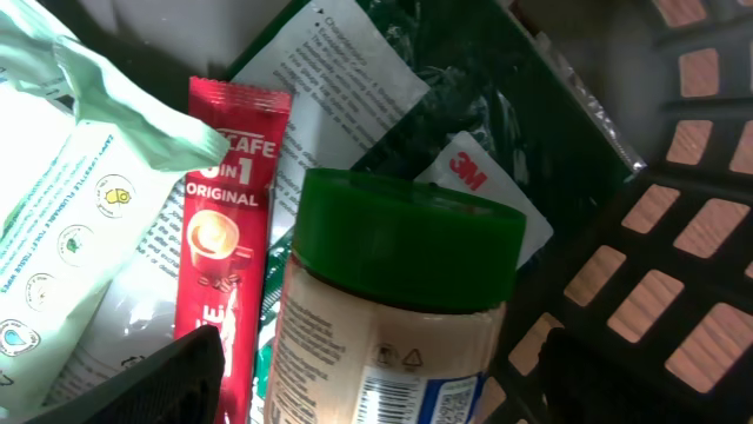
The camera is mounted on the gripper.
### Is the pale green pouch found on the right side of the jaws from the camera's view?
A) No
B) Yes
A) No

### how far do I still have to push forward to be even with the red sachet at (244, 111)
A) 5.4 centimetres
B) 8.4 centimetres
A) 5.4 centimetres

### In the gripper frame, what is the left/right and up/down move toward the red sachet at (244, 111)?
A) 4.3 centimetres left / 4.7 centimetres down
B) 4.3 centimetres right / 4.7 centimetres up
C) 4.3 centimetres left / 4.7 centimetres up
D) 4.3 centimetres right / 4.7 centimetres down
C) 4.3 centimetres left / 4.7 centimetres up

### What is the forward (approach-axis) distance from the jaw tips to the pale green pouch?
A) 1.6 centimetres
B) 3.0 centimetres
B) 3.0 centimetres

